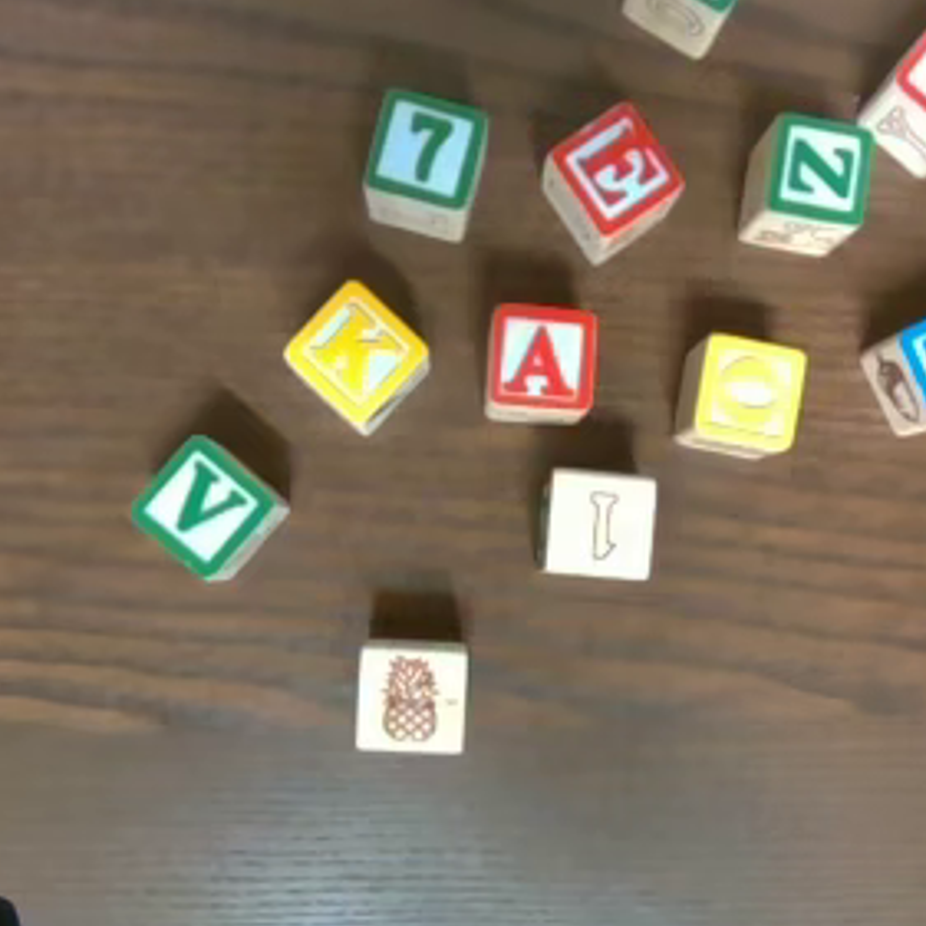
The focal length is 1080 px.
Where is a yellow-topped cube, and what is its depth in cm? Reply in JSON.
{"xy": [743, 387], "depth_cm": 31.2}
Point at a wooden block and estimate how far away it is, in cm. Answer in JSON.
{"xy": [354, 354], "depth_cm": 30.1}
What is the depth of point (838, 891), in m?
0.35
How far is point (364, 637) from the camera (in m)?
0.33
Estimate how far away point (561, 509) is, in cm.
30.7
